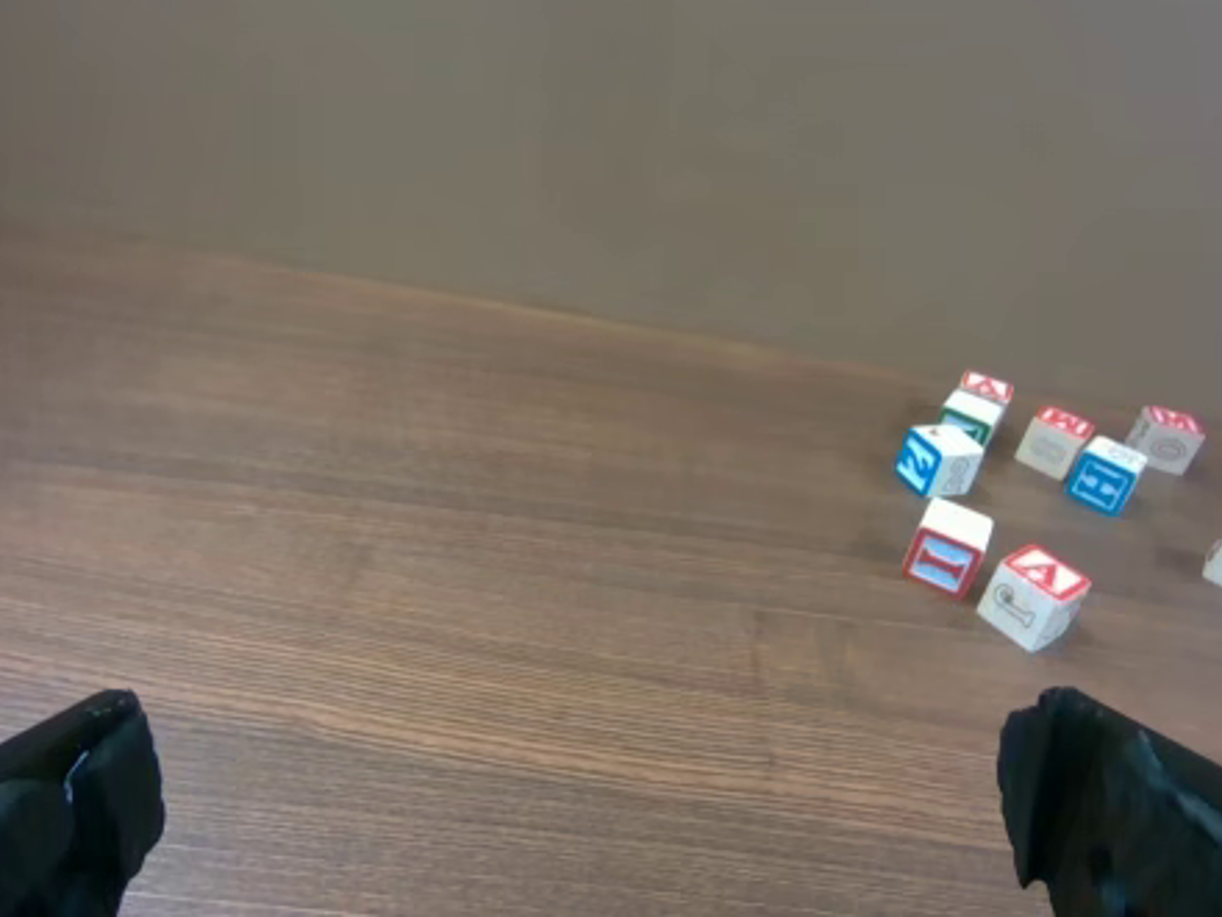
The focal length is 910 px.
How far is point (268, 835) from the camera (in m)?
0.27
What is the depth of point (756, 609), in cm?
38.8
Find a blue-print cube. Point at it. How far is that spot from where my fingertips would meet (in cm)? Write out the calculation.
Where the fingertips would meet: at (583, 737), depth ≈ 9.5 cm
Blue-print cube: at (1106, 471), depth ≈ 50.4 cm
Ahead = object depth - fingertip depth = 50.4 - 9.5 = 40.9 cm
Right of the fingertips ≈ 29.0 cm
Down from the fingertips ≈ -0.4 cm
Distance = sqrt(ahead^2 + right^2 + down^2) = sqrt(40.9^2 + 29.0^2 + (-0.4)^2) = 50.1 cm
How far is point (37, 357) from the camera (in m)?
0.47
